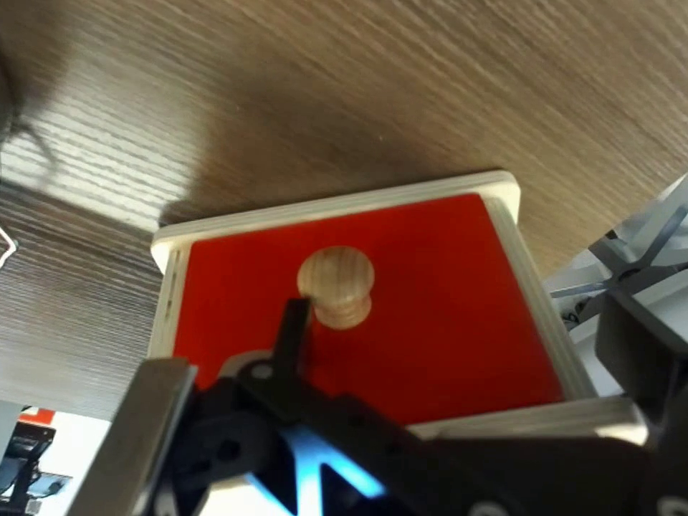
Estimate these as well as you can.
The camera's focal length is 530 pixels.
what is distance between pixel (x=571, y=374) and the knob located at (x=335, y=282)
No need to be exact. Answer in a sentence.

It's about 74 mm.

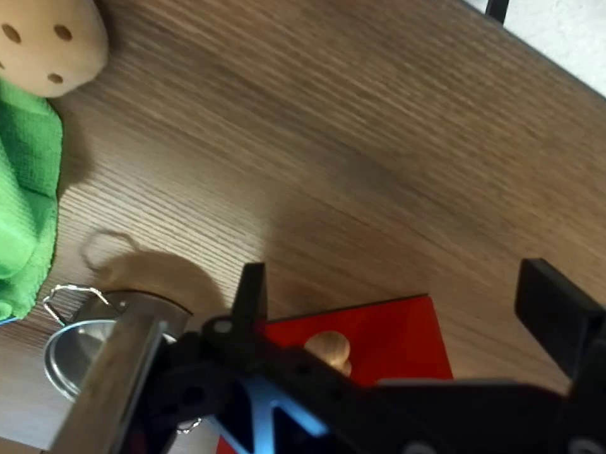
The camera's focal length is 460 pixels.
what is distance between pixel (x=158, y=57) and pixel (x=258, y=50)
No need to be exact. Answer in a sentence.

It's about 45 mm.

